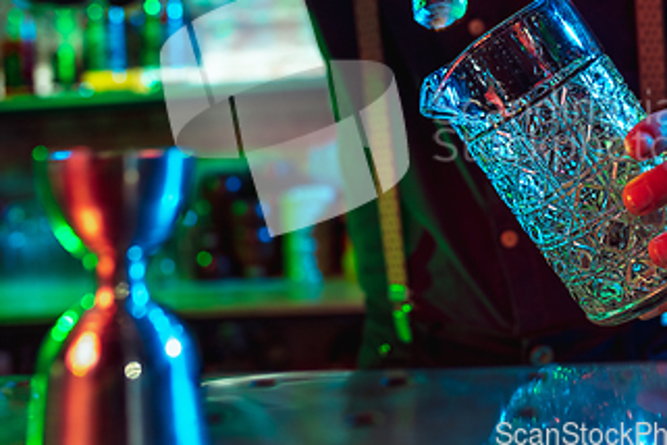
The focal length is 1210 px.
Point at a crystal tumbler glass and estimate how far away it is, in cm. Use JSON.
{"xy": [562, 156], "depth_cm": 55.5}
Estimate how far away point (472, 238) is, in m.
0.832
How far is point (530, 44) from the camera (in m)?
0.543
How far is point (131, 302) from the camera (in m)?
0.516
